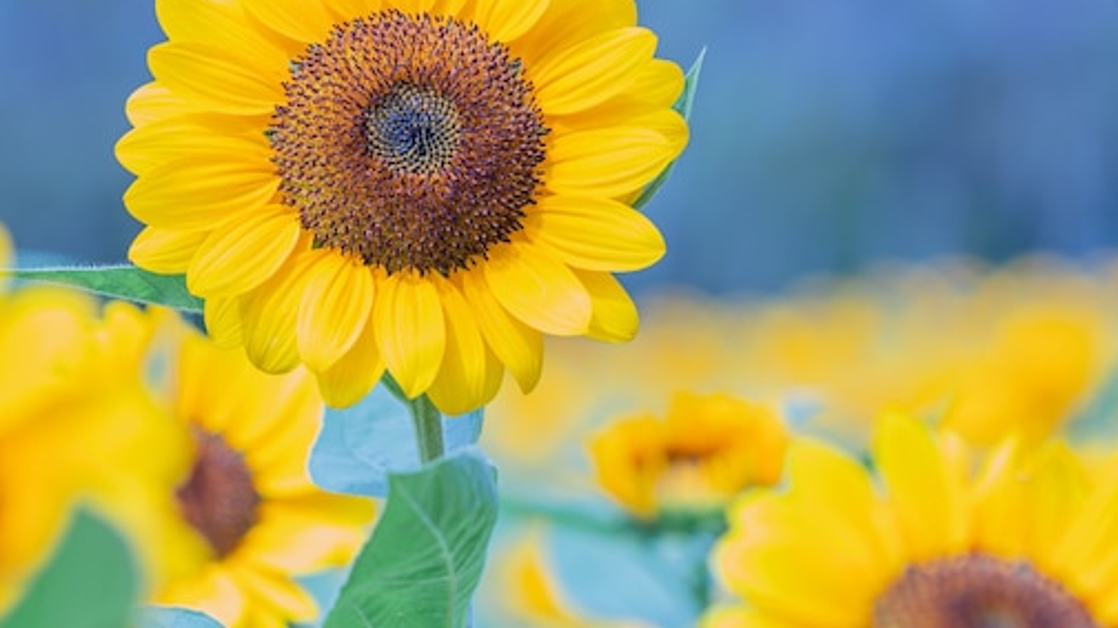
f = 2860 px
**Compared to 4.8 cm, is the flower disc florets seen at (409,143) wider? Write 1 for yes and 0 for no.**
1

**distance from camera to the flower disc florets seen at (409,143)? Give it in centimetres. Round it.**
79

